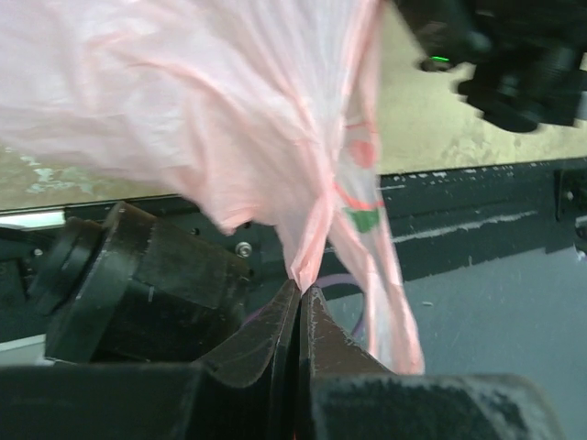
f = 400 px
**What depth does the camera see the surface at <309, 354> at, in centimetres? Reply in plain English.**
The distance from the camera to the surface at <309, 354> is 8.0 centimetres.

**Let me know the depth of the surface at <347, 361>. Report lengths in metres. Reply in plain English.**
The camera is separated from the surface at <347, 361> by 0.075 metres.

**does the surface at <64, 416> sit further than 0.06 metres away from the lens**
nope

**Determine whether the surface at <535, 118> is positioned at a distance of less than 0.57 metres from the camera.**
yep

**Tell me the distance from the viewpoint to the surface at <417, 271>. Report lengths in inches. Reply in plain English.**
Measured from the camera, the surface at <417, 271> is 16.1 inches away.

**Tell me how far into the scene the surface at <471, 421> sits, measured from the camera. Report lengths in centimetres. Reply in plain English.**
Relative to the camera, the surface at <471, 421> sits at a depth of 2.9 centimetres.

